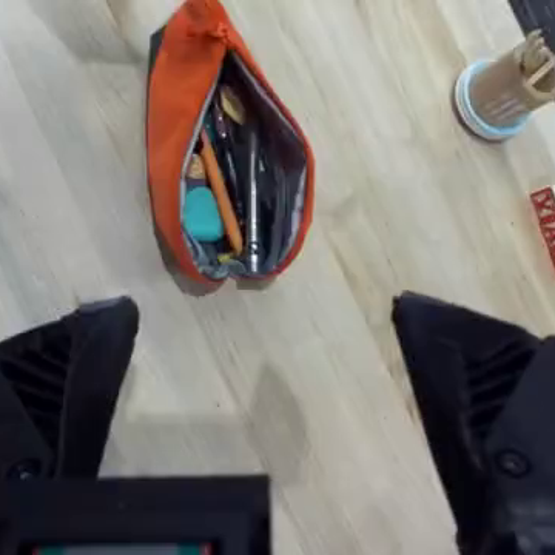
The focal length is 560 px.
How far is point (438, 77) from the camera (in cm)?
56.1
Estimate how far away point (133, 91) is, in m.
0.467
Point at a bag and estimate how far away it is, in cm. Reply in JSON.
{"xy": [228, 145], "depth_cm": 44.5}
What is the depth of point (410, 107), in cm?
54.5
